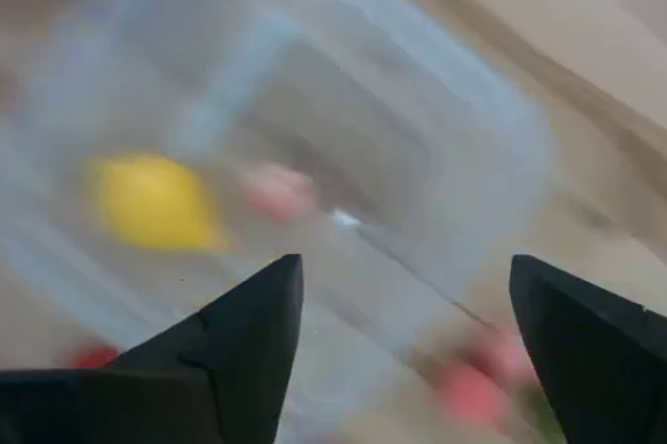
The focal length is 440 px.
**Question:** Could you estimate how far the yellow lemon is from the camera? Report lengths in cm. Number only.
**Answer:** 19.8

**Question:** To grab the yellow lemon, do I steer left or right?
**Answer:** left

